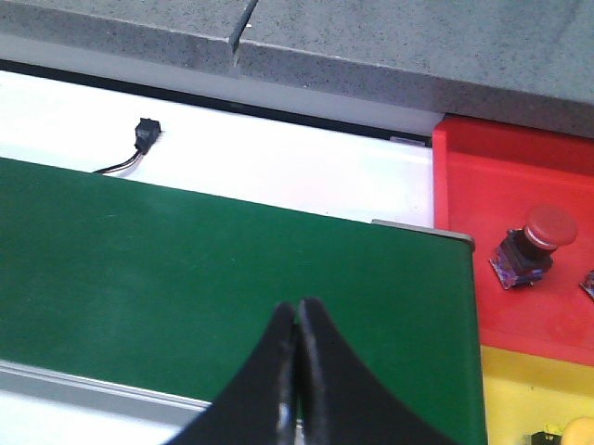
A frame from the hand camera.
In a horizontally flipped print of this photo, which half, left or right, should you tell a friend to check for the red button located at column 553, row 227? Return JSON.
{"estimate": "left"}
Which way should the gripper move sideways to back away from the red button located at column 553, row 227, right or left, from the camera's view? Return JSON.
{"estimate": "left"}
